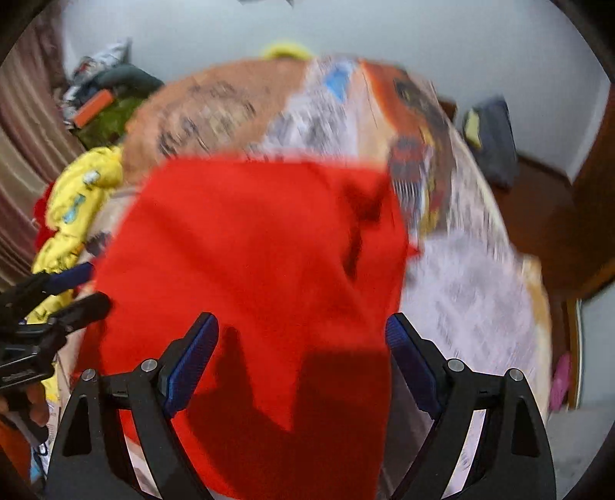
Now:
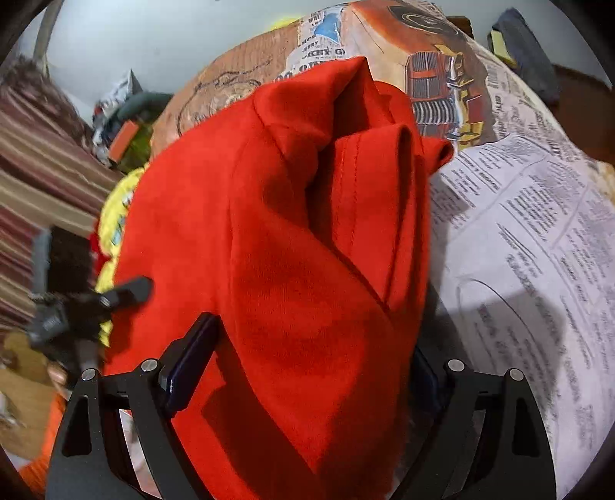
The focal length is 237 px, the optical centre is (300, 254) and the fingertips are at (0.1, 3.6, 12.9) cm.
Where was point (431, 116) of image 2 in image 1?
[400, 196]
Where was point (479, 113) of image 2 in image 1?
[438, 204]
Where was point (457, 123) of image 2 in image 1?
[419, 209]
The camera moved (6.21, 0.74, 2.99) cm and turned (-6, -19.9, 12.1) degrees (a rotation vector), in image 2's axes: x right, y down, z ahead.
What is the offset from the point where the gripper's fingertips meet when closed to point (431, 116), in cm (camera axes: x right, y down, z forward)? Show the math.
Match in image 1: (400, 196)
Lens distortion: too large to triangulate
Estimated depth ≈ 18.3 cm
Right of the camera ≈ 13.3 cm
Down from the camera ≈ -14.0 cm
Offset = (right, down, depth) − fingertips = (13.3, -14.0, 18.3) − (0.1, 3.6, 12.9) = (13.2, -17.6, 5.4) cm
Between the fingers? no
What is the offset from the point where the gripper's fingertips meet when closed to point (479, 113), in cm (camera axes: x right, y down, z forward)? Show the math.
Match in image 1: (438, 204)
Lens distortion: too large to triangulate
Estimated depth ≈ 15.8 cm
Right of the camera ≈ 18.5 cm
Down from the camera ≈ -14.5 cm
Offset = (right, down, depth) − fingertips = (18.5, -14.5, 15.8) − (0.1, 3.6, 12.9) = (18.4, -18.1, 2.9) cm
Between the fingers? no
